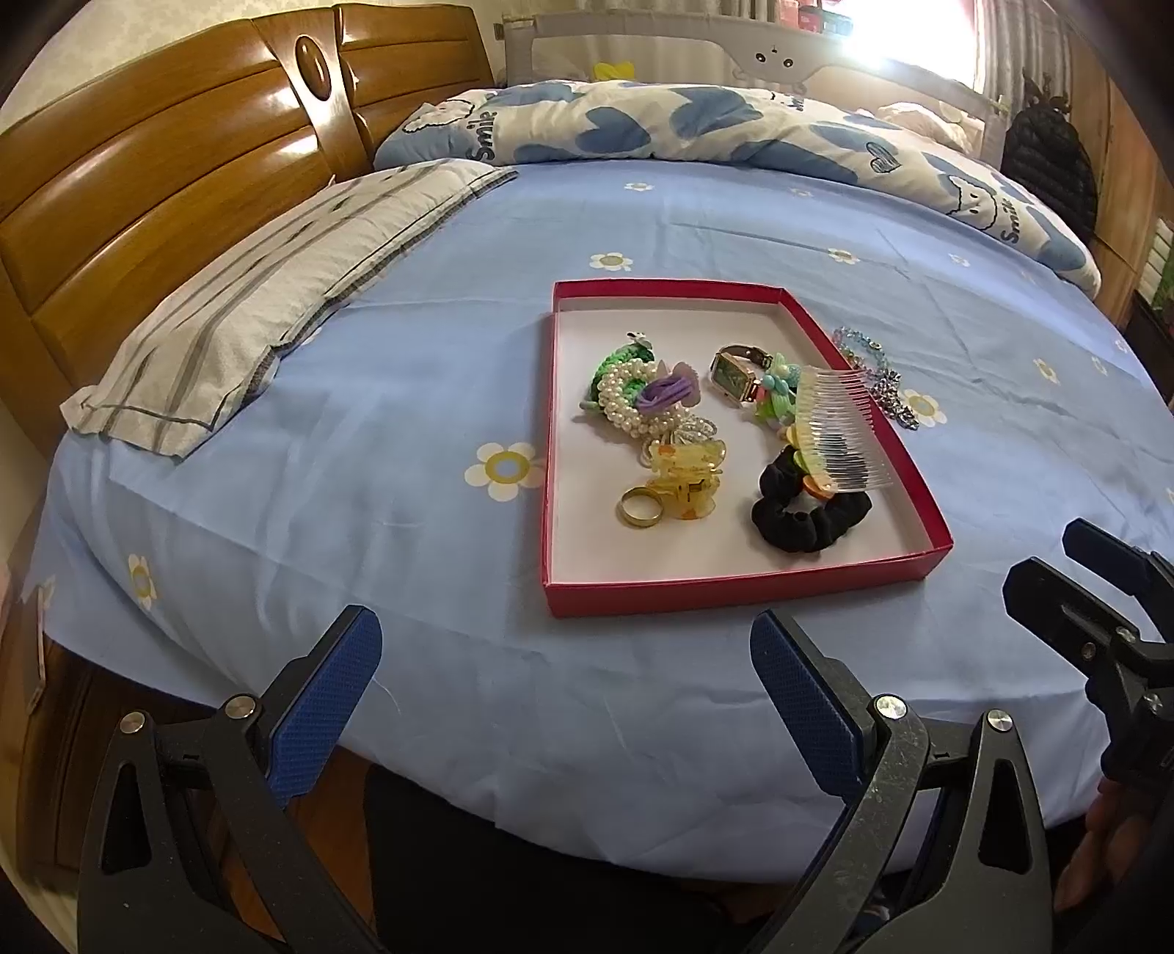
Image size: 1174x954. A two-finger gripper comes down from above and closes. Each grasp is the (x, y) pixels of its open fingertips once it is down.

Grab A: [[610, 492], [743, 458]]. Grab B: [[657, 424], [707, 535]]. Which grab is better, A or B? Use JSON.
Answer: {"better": "A", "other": "blocked"}

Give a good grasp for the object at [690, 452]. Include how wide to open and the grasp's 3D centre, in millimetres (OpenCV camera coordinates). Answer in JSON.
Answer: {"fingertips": [[641, 462], [721, 512]], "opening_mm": 52, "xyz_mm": [60, 1, 236]}

